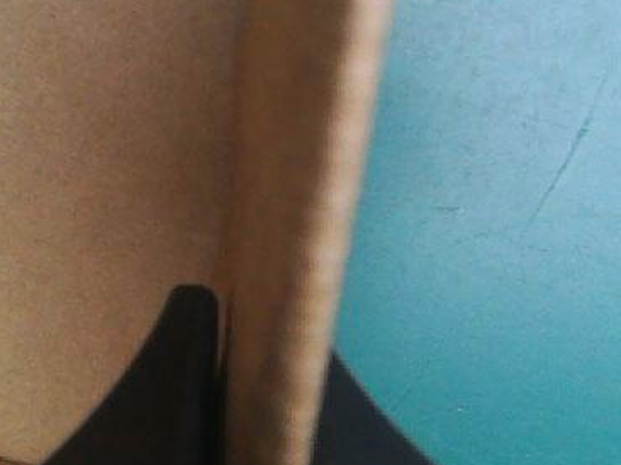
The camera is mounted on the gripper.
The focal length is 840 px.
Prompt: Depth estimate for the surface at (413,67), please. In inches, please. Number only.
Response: 8.4

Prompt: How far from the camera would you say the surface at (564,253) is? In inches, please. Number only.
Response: 8.9

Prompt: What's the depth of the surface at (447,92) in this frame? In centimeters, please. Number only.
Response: 21.4

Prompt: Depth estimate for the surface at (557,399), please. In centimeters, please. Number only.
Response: 23.9

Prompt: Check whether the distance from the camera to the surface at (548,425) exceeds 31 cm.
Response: No.

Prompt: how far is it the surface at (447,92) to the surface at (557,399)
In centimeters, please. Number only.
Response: 8.8

